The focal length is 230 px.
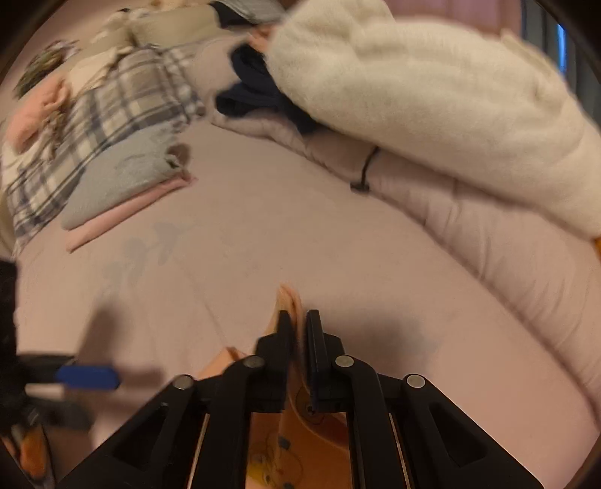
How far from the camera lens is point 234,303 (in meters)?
0.187

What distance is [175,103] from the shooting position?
1.357 feet

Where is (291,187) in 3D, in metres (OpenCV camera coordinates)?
(-0.010, -0.087, 0.280)

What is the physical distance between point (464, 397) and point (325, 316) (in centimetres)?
13.7

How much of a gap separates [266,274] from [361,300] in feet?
0.281

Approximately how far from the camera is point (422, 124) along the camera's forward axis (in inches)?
5.49

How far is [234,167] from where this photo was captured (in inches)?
12.64

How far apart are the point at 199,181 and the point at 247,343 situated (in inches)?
9.80

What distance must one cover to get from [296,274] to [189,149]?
0.352m

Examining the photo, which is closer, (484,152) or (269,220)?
(484,152)

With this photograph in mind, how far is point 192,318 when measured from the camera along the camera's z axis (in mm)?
178

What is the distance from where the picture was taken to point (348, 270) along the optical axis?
203mm

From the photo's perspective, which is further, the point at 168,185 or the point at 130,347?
the point at 168,185

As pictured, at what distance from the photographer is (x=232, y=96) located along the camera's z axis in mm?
312

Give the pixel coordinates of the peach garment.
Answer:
(289, 301)

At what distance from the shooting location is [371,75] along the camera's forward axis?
5.38 inches

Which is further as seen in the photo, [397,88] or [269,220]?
[269,220]

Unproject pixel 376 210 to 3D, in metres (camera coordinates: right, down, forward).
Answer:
(0.088, -0.054, 0.249)
